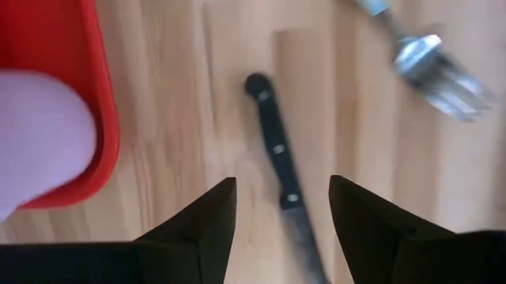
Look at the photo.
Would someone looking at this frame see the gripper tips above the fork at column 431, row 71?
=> Nope.
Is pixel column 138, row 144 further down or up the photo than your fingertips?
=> In the photo, pixel column 138, row 144 appears further up.
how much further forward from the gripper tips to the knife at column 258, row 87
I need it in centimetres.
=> 9.2 cm from the fingertips.
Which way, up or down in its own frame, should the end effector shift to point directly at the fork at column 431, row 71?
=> For pointing at the fork at column 431, row 71, the required vertical shift in the gripper's own frame is up.
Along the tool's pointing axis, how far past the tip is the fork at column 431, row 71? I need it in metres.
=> About 0.087 m along the axis.
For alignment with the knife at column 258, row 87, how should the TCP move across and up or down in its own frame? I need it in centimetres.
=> It's 1.0 cm to the left and 2.8 cm up.
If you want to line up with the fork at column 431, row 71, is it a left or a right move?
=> Going by the photo, right.
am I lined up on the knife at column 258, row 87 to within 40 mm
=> yep
